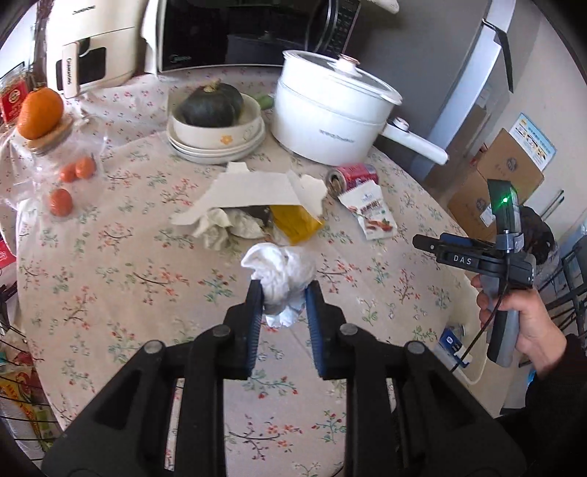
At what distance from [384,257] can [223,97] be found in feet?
1.11

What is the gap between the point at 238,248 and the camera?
0.883 ft

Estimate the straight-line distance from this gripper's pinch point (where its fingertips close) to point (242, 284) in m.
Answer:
0.12

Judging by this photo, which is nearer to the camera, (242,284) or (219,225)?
(219,225)

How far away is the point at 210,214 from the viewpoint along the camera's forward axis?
21.5cm

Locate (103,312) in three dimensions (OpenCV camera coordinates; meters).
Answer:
(-0.197, 0.089, 0.175)

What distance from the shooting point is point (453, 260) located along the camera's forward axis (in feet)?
0.61

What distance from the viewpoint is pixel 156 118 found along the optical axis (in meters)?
0.38

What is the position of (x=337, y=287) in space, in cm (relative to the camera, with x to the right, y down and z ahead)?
(6.5, 6.9, 26.6)

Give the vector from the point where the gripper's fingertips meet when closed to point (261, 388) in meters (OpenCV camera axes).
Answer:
(-0.022, 0.117, 0.050)

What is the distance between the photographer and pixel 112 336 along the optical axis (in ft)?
0.54

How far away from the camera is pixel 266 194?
25.3 cm

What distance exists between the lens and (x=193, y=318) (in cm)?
20.6

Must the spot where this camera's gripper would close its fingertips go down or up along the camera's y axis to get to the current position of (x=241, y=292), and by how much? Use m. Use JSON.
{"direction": "down", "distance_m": 0.032}

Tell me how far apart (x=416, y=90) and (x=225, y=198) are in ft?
2.01

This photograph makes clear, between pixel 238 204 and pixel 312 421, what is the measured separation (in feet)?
0.78

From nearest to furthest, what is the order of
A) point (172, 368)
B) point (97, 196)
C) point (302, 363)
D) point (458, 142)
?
point (172, 368)
point (302, 363)
point (97, 196)
point (458, 142)

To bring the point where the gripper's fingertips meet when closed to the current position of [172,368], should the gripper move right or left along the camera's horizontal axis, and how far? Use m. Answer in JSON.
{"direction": "left", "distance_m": 0.040}

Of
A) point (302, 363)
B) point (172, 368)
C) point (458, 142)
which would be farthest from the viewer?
point (458, 142)

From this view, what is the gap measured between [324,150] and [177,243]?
0.28 metres

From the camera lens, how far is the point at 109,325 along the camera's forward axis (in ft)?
0.56

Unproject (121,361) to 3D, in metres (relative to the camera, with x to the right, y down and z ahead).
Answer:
(-0.163, 0.130, 0.154)

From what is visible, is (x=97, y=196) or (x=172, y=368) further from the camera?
(x=97, y=196)

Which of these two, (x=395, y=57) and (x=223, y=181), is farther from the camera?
(x=395, y=57)

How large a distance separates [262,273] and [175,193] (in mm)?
238

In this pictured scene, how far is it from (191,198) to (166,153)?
125 millimetres

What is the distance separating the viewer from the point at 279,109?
36.6 cm
